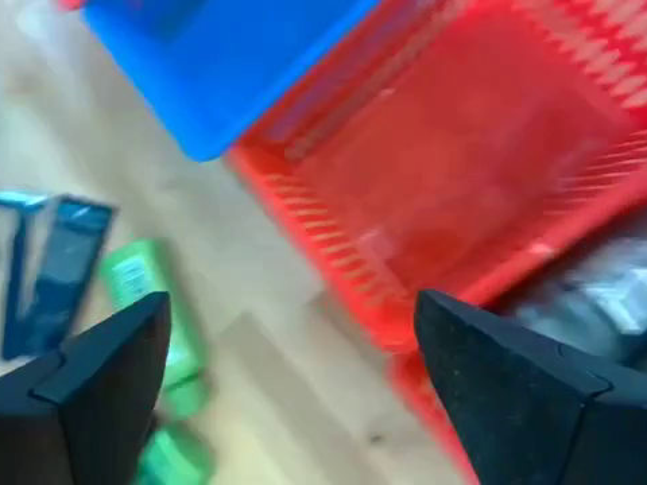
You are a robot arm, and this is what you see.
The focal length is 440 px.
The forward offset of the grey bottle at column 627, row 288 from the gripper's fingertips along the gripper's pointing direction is 1.9 inches.
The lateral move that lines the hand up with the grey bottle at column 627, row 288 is 4.9 inches right.
